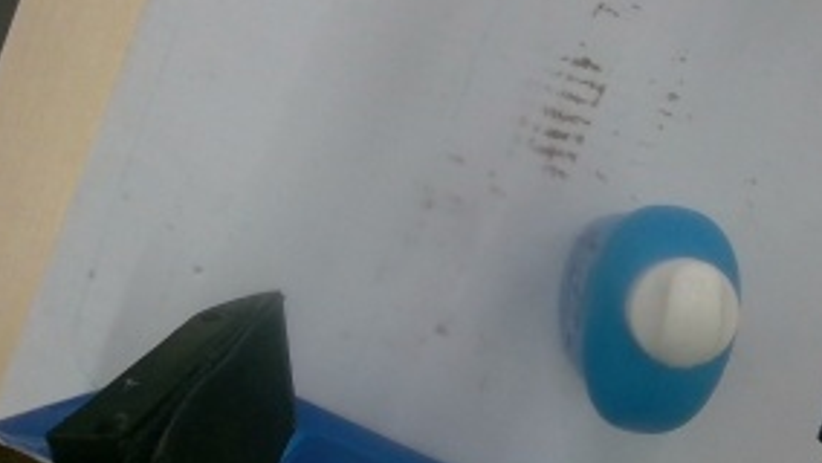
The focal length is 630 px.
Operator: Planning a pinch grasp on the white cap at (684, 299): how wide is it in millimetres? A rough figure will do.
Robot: approx. 32 mm
